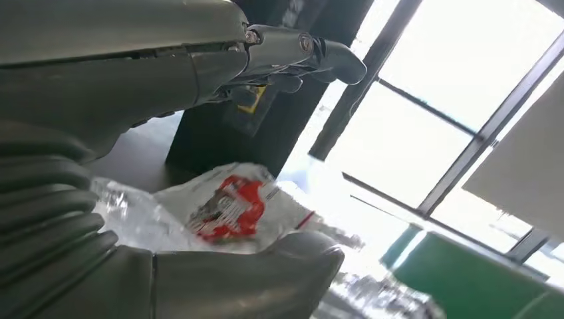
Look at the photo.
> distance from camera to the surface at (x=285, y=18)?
~0.279m
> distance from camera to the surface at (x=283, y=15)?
~0.278m
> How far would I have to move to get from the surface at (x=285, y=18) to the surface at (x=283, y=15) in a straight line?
~0.003m
